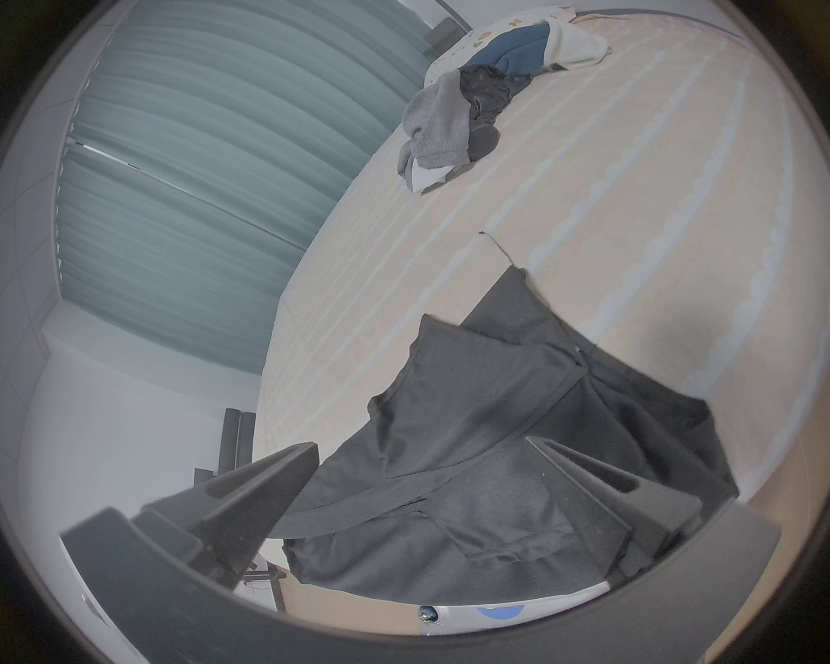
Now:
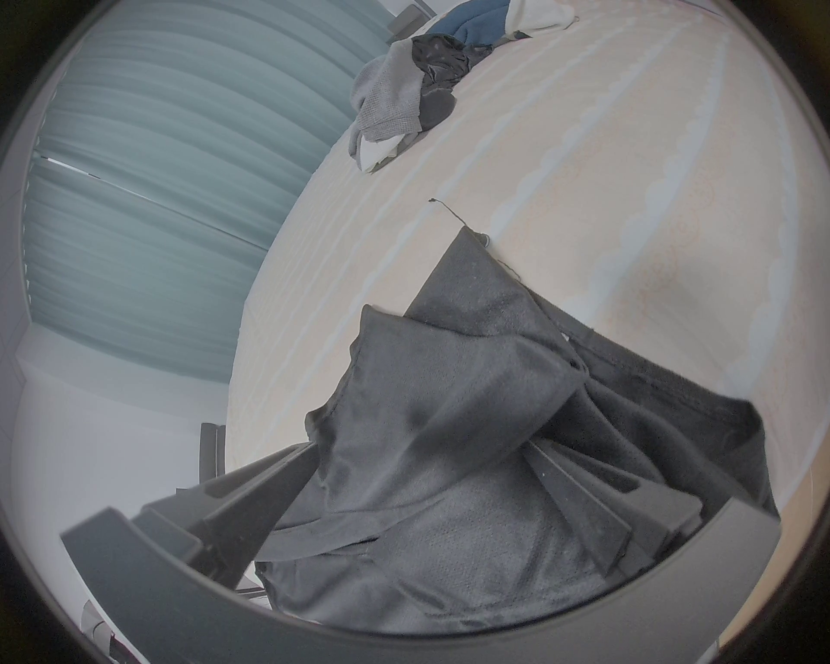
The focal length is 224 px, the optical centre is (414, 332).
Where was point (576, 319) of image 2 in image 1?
[585, 337]
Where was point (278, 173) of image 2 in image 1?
[317, 177]
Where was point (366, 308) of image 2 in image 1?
[425, 316]
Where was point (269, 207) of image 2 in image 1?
[307, 209]
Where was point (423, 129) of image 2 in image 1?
[470, 160]
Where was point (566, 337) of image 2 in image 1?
[577, 348]
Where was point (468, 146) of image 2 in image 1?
[513, 187]
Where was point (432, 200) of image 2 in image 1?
[481, 232]
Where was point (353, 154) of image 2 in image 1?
[401, 173]
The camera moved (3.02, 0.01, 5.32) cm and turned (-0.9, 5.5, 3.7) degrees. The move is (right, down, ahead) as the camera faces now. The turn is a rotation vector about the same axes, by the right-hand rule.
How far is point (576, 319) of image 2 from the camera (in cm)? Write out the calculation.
Same point in image 1: (585, 337)
Lens distortion: too large to triangulate
Depth by eye ≈ 9.2 cm
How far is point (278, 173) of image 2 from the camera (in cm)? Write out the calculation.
Same point in image 1: (317, 177)
Lens distortion: too large to triangulate
Depth by eye ≈ 102.9 cm
